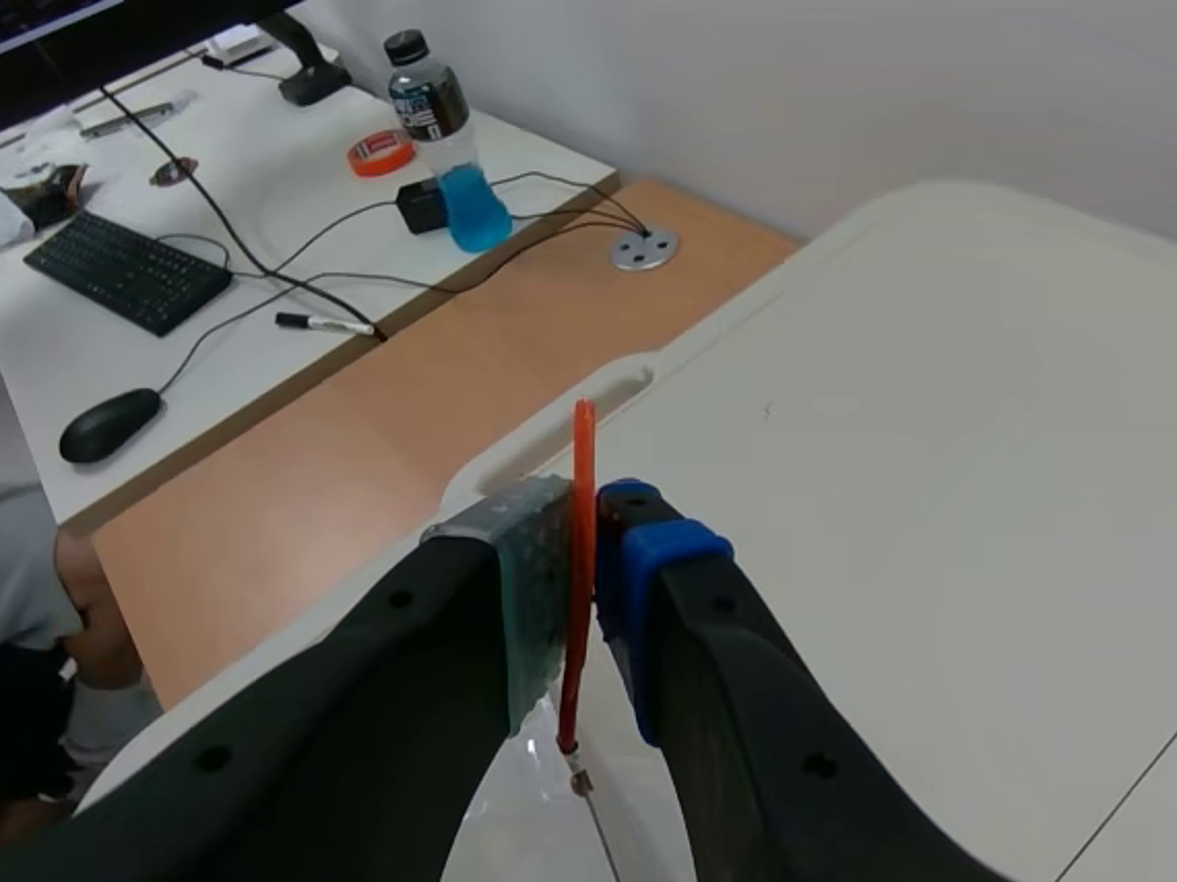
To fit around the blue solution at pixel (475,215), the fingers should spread 59 millimeters.
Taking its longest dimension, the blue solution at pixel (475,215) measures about 88 millimeters.
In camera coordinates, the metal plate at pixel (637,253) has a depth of 850 millimeters.
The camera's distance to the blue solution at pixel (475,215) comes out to 882 millimeters.
